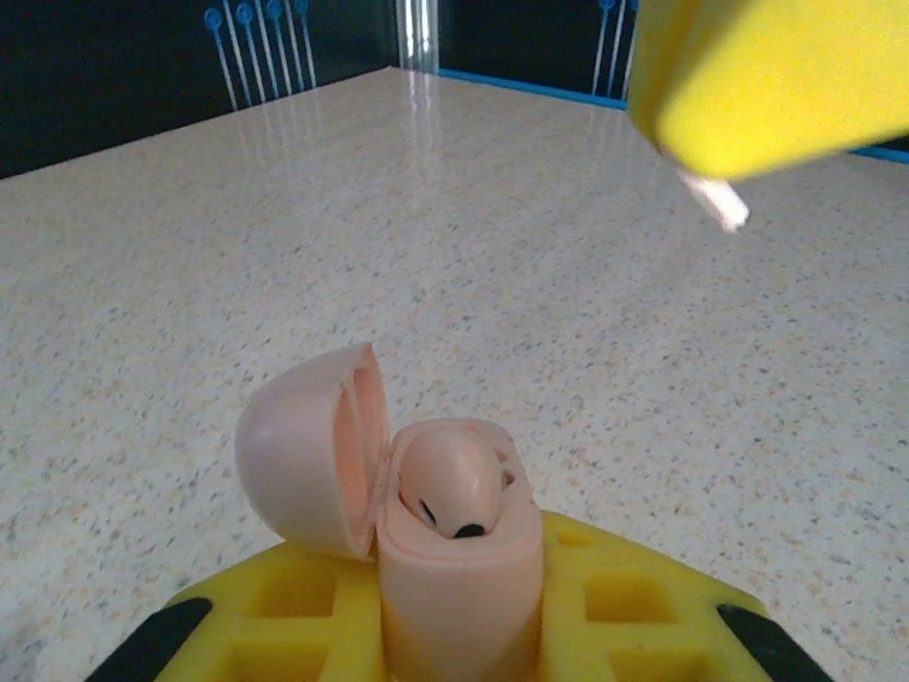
The camera is separated from the pale pinkish earbud @ (449, 472) by six centimetres.
The estimated depth of the lid @ (314, 426) from the camera is six centimetres.
